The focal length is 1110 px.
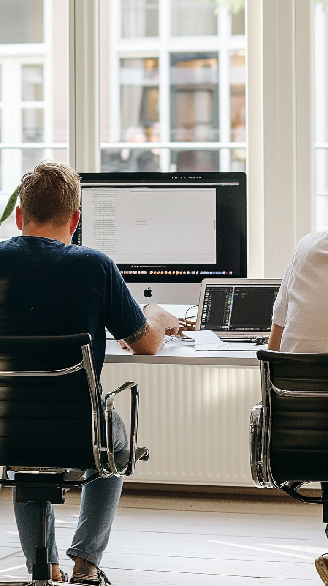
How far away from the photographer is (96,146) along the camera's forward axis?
4494 mm

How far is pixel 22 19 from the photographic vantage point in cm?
451

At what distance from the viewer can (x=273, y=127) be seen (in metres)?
4.34

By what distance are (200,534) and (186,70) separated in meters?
1.80

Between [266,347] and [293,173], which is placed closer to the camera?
[266,347]

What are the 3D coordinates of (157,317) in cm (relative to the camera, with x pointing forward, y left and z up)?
(305, 2, -7)

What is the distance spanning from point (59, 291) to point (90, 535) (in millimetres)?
841

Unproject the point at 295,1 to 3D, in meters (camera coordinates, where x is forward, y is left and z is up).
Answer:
(4.29, -0.52, 1.14)

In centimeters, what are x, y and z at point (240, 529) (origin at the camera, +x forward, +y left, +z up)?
(393, -26, -80)

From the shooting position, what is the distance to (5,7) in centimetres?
453

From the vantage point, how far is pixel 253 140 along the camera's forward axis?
4.43 meters

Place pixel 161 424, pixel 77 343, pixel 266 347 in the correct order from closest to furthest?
1. pixel 77 343
2. pixel 266 347
3. pixel 161 424

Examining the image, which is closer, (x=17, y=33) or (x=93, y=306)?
(x=93, y=306)

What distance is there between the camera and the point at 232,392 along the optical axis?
4229mm

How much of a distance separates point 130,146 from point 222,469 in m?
1.32

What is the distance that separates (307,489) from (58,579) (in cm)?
124

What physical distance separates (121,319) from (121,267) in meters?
0.78

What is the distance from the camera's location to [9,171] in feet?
15.1

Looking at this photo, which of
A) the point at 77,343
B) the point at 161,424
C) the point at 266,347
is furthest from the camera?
the point at 161,424

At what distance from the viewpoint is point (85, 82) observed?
4464 millimetres

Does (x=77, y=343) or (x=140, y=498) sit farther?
(x=140, y=498)

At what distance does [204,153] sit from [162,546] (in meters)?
1.58

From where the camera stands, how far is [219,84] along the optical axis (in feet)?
14.5
